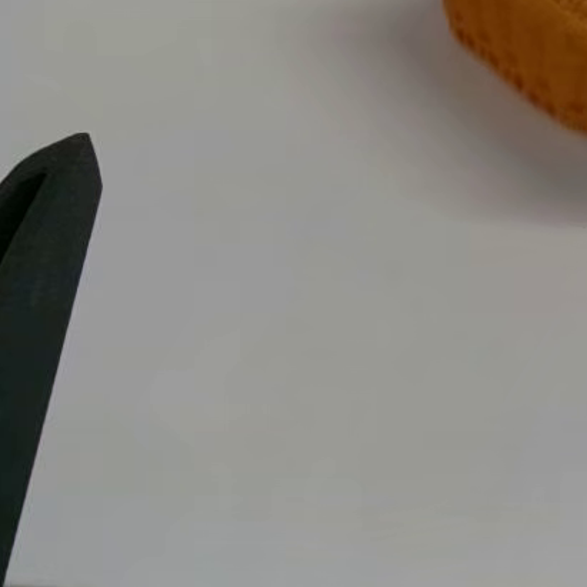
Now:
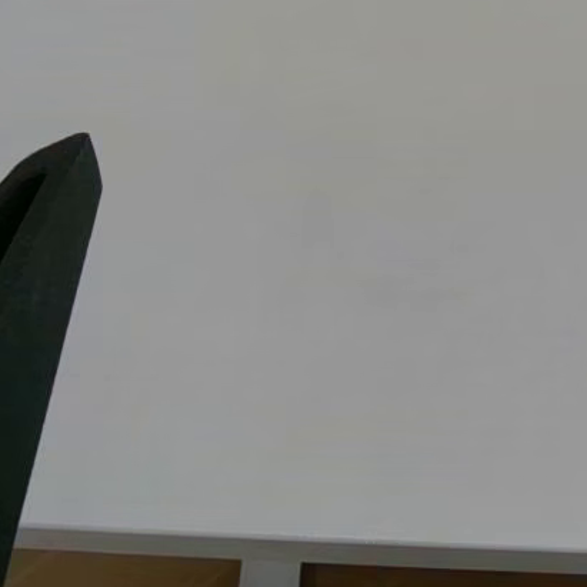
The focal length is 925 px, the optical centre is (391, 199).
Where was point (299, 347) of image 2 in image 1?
[301, 424]
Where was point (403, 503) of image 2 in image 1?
[393, 576]
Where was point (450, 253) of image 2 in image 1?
[442, 336]
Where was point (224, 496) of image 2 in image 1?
[230, 565]
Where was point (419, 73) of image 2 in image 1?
[418, 158]
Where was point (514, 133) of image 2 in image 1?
[505, 220]
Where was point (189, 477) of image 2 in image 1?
[198, 546]
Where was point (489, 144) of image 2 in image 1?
[481, 231]
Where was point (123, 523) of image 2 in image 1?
out of view
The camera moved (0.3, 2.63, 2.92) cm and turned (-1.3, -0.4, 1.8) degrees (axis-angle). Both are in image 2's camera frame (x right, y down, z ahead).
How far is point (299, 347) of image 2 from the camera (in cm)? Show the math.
In image 1: (301, 424)
Lens distortion: small
Corrected for the turn = (301, 424) rotated by (1.3, 0.4, -1.8) degrees = (315, 404)
Shift in y = 404 - 347 = 57 px
Pixels from centre = 404 - 199 = 205 px
Depth = (focal length * move down - pixels from centre * move ahead) / shift = (925 * 2.63 - 205 * 2.92) / 57 = (2432.75 - 598.6) / 57 = 1834.15 / 57 = 32.2 cm
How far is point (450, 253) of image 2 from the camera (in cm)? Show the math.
In image 1: (442, 336)
Lens distortion: small
Corrected for the turn = (442, 336) rotated by (1.3, 0.4, -1.8) degrees = (452, 313)
Shift in y = 313 - 253 = 60 px
Pixels from centre = 313 - 199 = 114 px
Depth = (focal length * move down - pixels from centre * move ahead) / shift = (925 * 2.63 - 114 * 2.92) / 60 = (2432.75 - 332.88) / 60 = 2099.87 / 60 = 35.0 cm
